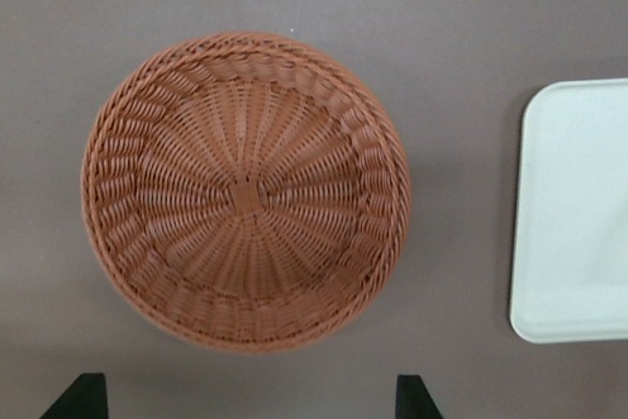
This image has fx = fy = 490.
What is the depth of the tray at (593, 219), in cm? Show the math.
Real size ≈ 26.9 cm
Edge pixels: (601, 80), (601, 339)
Size in the image = 339 - 80 = 259 px
Distance from the camera = focal length · real size / size in the image = 490 · 26.9 / 259 = 50.9 cm
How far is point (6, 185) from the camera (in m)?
0.491
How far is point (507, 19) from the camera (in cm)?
43.8
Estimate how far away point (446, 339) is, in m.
0.529
